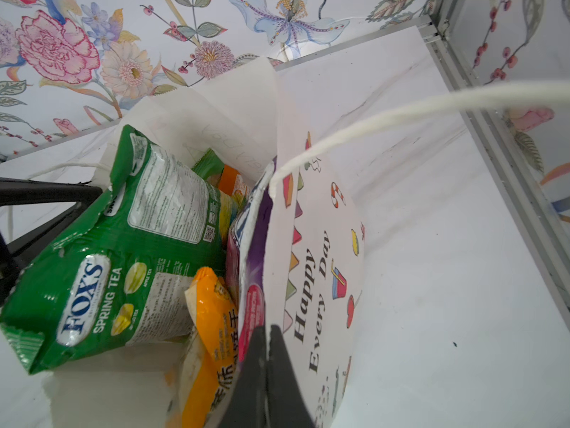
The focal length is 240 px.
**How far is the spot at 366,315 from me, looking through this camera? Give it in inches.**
13.2

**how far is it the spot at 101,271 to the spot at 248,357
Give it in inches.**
3.9

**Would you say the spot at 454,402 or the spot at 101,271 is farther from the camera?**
spot at 454,402

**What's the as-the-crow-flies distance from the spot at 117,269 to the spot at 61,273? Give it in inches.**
1.0

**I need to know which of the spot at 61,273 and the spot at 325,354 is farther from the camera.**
spot at 325,354

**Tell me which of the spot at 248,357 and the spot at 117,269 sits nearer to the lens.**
spot at 248,357

